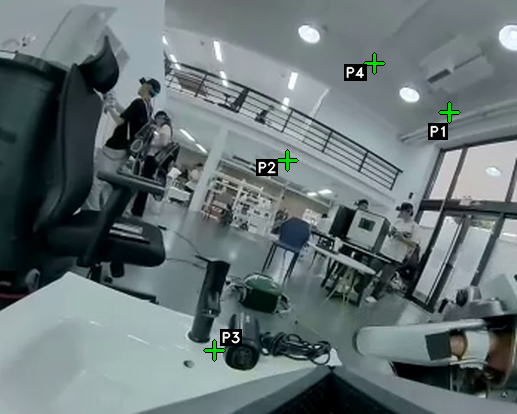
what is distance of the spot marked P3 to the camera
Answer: I'd say 0.40 m.
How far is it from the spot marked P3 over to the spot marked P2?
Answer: That's roughly 5.42 m.
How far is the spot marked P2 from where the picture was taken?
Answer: Somewhere near 5.58 m.
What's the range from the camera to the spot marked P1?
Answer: Depth: 3.97 m.
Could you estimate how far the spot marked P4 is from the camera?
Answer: 4.25 m, roughly.
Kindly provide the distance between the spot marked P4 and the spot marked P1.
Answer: Around 2.05 m, point to point.
